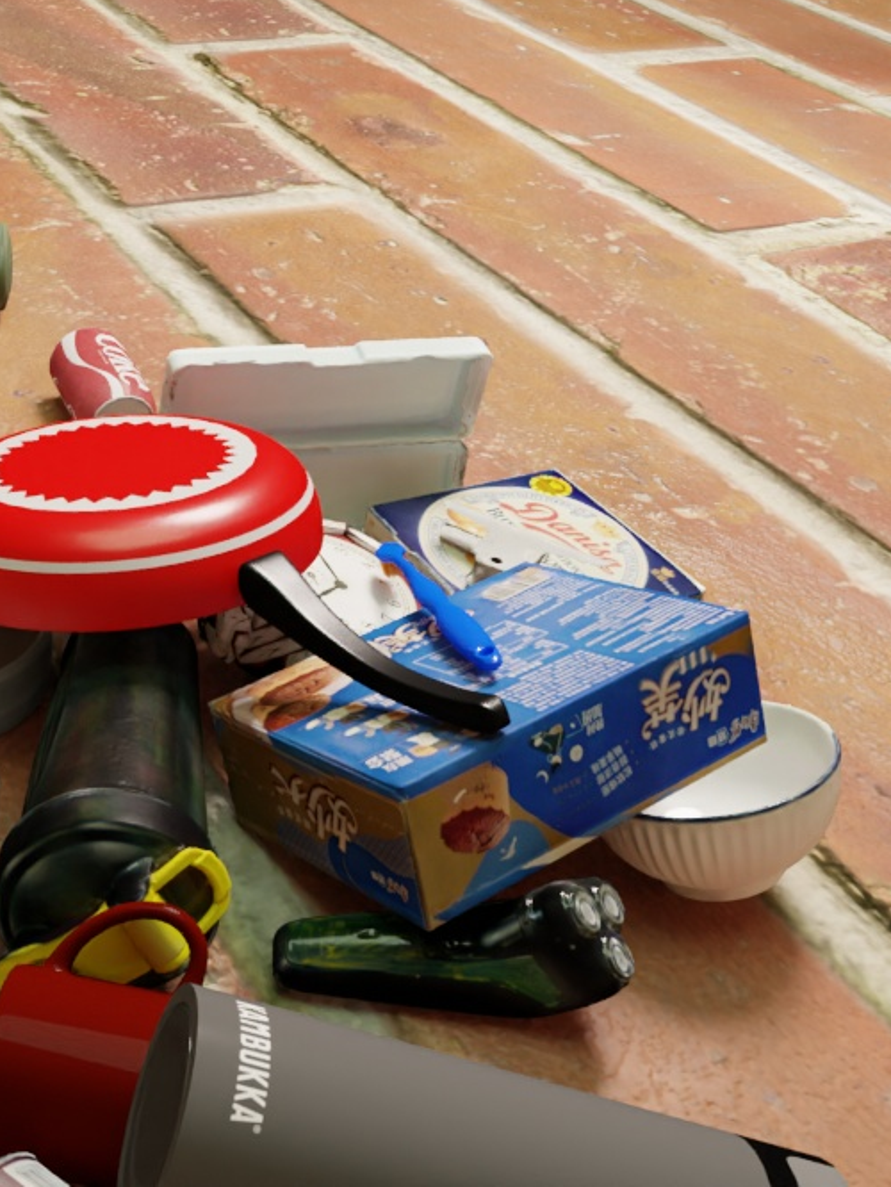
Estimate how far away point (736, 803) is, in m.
0.735
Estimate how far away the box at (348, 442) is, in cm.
96.8
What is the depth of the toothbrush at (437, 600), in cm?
80.0
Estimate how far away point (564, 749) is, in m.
0.726
